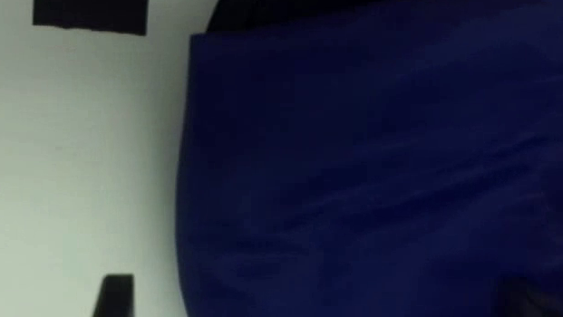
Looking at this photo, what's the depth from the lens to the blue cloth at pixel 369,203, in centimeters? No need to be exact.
approx. 27 centimeters
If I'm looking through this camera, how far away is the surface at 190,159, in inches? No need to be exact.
approx. 10 inches
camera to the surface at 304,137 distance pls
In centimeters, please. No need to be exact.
approx. 25 centimeters
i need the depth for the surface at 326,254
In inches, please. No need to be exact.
approx. 10 inches
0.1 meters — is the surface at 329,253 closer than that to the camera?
nope
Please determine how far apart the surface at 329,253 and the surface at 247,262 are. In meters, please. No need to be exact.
approx. 0.03 meters
